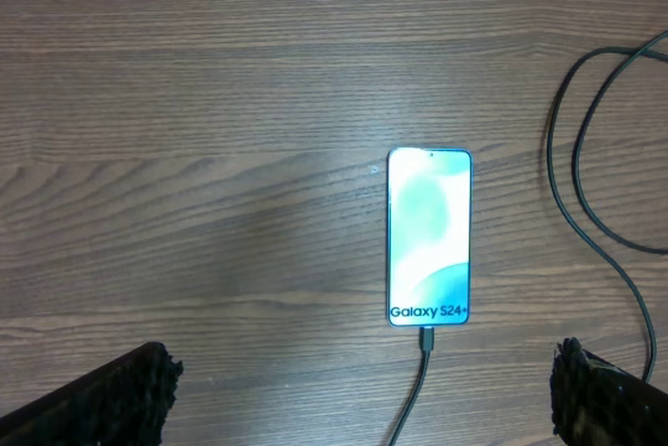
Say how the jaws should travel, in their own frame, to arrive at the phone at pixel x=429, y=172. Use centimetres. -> 5.4cm to the right / 4.4cm down / 26.8cm forward
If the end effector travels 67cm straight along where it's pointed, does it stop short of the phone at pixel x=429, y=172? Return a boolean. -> false
